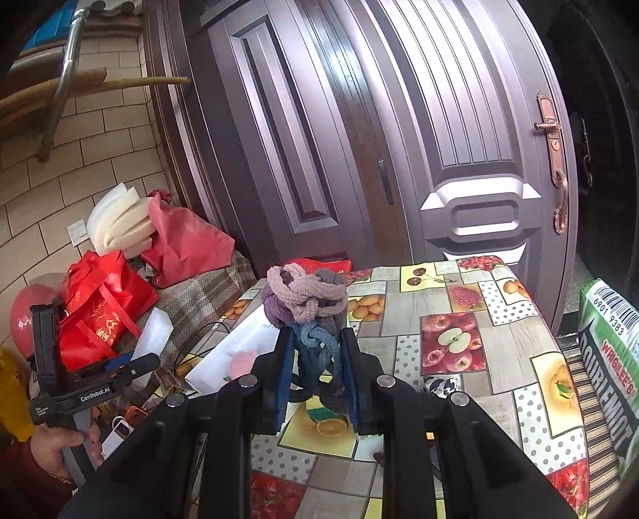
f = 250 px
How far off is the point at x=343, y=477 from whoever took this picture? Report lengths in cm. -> 24.3 cm
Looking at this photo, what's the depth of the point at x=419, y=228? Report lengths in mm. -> 874 mm
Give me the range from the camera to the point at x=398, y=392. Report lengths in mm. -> 68 mm
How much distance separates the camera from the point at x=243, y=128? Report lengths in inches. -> 36.2 in
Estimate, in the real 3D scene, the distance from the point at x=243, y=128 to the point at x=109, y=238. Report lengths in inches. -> 28.0 in
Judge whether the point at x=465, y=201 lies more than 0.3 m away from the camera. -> yes
